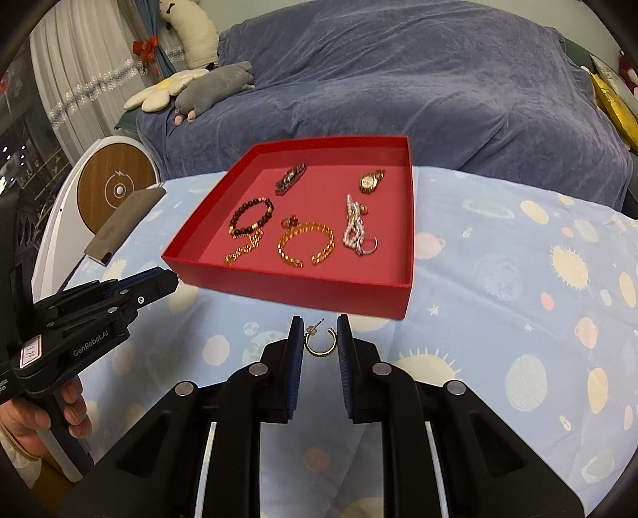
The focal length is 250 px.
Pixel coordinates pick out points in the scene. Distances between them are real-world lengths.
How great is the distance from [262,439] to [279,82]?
1.25m

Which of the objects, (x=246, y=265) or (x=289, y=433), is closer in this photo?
(x=289, y=433)

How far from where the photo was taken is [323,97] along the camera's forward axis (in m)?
0.67

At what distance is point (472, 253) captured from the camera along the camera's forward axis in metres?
0.21

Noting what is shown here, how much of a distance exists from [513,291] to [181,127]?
1255mm

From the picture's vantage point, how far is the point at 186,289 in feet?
0.82

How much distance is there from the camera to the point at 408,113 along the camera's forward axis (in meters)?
0.59

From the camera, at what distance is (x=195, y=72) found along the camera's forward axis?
2.993 feet

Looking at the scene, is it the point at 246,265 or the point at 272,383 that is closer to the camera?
the point at 272,383

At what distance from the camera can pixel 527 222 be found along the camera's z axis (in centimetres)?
21.6

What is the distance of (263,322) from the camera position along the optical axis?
0.21m

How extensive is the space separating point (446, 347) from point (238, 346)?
172 millimetres

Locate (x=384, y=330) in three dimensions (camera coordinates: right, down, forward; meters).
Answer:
(0.052, 0.057, 0.183)

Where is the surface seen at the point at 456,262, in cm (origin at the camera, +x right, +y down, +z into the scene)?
(12.9, 0.4, 20.4)

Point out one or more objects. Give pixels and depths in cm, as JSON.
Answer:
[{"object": "red tray", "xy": [319, 289], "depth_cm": 17.7}]

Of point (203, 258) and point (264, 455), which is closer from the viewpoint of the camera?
point (264, 455)

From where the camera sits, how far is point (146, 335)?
21.8 centimetres

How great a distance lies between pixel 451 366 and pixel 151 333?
11.60 inches
